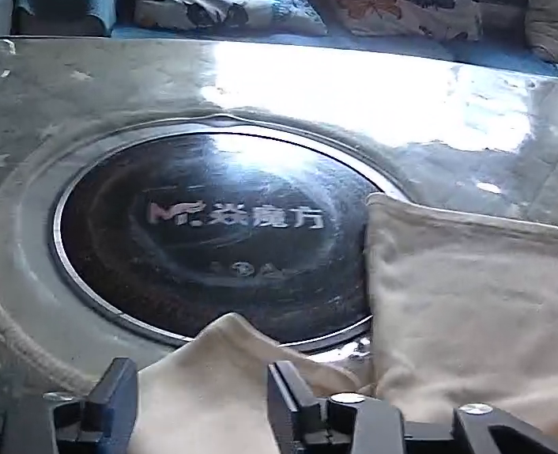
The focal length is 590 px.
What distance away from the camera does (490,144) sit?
515 millimetres

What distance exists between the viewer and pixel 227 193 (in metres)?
0.399

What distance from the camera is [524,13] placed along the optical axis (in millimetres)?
2117

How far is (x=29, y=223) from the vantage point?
1.136 feet

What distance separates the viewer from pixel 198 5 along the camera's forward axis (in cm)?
165.1

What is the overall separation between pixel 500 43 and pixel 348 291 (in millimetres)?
2040

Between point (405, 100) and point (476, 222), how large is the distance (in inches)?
8.39

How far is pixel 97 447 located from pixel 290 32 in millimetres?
1764

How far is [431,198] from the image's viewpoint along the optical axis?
419mm

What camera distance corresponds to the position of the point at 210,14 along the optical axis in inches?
65.26

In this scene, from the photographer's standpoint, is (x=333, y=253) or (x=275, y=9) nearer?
(x=333, y=253)

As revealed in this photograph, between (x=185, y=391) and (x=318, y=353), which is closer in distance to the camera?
(x=185, y=391)

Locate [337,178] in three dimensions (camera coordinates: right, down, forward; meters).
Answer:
(0.044, -0.036, 0.434)

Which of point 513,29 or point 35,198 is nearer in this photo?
point 35,198

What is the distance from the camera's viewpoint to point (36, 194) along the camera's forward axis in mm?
372

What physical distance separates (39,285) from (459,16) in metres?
2.018

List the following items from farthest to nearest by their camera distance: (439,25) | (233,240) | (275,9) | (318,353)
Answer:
(439,25) > (275,9) > (233,240) > (318,353)

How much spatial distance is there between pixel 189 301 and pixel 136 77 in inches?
12.10

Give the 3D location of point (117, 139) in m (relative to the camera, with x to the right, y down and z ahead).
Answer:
(-0.124, -0.068, 0.441)

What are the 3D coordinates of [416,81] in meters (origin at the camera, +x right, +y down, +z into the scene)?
(0.155, -0.160, 0.627)

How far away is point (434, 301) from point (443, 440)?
0.237 m

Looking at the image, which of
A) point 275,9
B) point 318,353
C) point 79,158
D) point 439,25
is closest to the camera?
point 318,353

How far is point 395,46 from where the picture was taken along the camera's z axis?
1.804 metres
